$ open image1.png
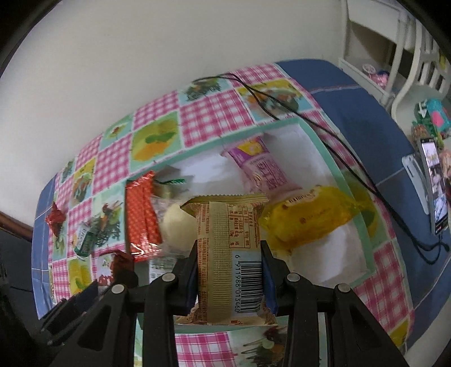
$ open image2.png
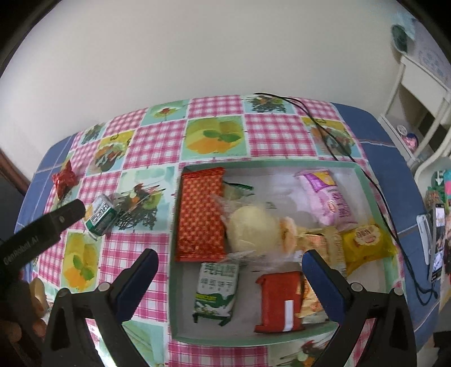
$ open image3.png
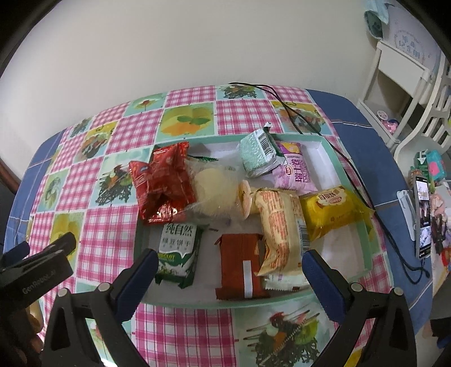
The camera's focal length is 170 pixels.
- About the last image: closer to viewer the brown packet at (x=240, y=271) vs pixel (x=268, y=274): pixel (x=268, y=274)
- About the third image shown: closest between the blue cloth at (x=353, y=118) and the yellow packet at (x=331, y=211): yellow packet
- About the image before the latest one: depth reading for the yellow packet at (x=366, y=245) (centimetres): 15
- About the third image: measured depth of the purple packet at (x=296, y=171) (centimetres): 21
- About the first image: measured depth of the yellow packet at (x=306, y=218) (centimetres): 15
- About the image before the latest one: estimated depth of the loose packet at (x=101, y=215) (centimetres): 21
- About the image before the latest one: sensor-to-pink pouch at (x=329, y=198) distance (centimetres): 19
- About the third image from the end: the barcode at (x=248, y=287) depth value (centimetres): 9
